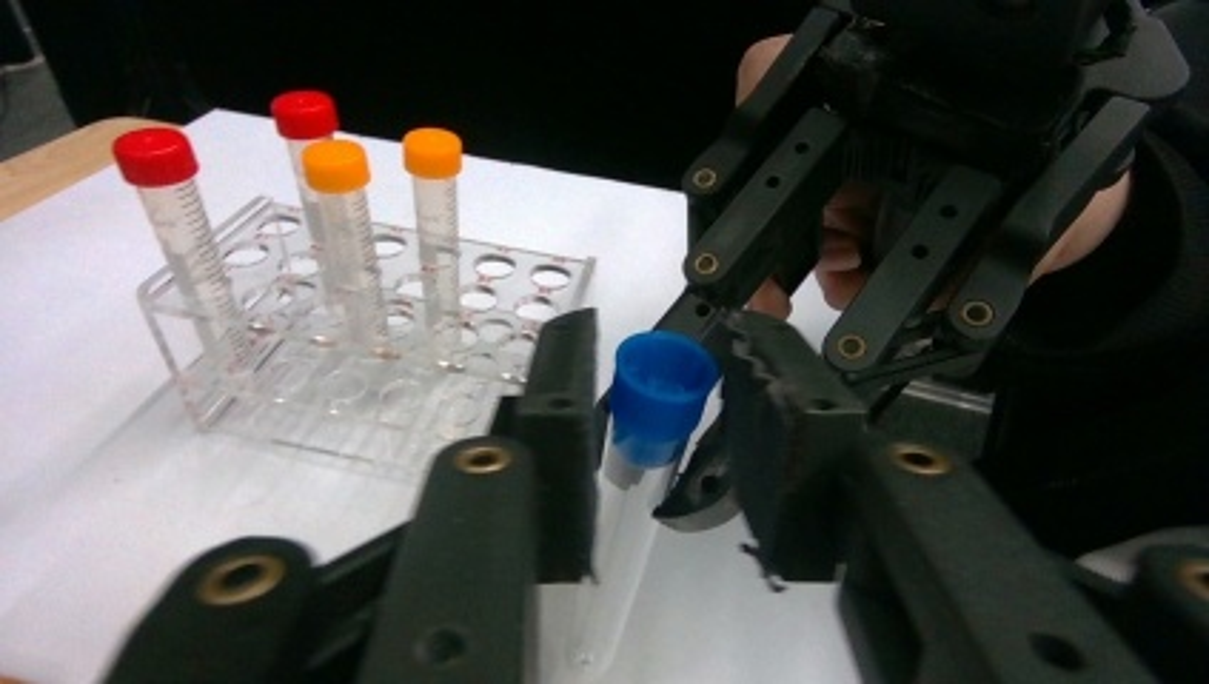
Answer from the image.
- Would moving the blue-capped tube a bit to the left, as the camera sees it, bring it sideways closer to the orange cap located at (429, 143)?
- Yes
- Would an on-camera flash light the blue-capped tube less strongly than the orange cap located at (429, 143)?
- No
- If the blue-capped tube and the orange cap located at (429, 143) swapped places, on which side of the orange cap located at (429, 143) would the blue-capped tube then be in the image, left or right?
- Left
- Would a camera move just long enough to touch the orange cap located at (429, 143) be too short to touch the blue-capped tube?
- No
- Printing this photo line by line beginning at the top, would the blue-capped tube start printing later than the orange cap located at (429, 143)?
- Yes
